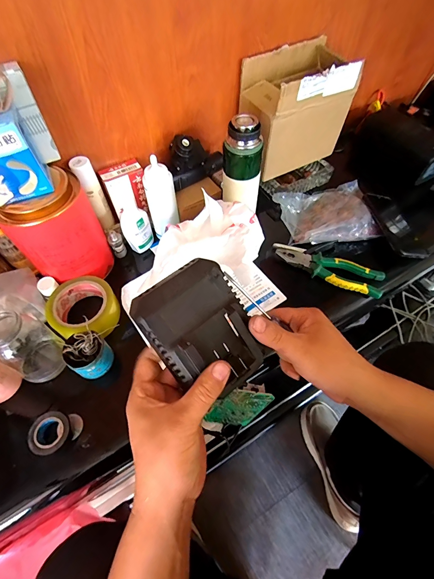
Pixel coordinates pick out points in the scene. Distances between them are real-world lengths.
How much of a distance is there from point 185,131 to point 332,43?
14.07 inches

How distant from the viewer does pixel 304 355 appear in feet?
0.910

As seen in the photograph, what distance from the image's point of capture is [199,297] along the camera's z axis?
0.275 meters

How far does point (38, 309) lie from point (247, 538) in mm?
656

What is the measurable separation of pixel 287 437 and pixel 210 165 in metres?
0.677

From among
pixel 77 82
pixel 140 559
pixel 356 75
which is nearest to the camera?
pixel 140 559

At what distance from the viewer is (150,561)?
0.724 ft

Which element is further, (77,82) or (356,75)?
(356,75)

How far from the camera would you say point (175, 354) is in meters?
0.259

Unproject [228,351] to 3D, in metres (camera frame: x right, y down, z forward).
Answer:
(0.011, 0.058, 0.280)

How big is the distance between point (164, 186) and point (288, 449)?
2.240ft

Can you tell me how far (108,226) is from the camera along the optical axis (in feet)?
1.878

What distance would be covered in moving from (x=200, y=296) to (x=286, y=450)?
25.58 inches

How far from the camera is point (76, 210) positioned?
1.510 feet

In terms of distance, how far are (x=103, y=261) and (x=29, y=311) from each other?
0.141 m

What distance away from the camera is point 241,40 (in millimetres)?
502

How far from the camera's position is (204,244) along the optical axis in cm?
43.0

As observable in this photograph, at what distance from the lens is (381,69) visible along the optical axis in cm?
72.6

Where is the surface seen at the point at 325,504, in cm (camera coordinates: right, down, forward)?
(25.1, 49.7, 68.9)

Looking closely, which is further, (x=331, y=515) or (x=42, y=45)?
(x=331, y=515)

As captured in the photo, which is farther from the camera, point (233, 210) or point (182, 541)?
point (233, 210)

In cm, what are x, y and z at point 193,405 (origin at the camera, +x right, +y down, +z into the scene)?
(-1.9, 9.4, 24.2)

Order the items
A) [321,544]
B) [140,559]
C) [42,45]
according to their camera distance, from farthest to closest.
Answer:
1. [321,544]
2. [42,45]
3. [140,559]
